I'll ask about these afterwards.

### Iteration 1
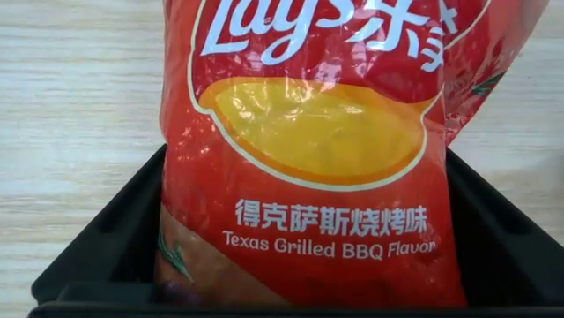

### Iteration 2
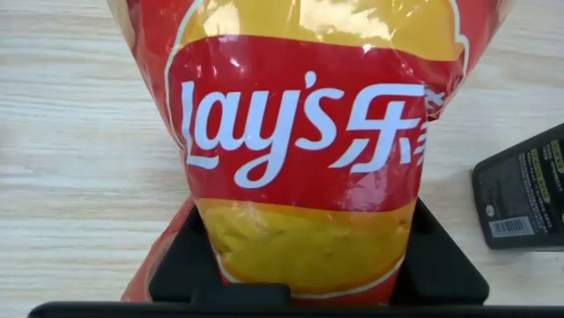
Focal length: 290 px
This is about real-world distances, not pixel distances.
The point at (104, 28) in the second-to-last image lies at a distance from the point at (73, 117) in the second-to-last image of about 5.2 cm.
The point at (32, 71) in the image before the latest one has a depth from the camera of 15.0 cm.
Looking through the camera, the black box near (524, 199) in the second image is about 17.3 cm away.
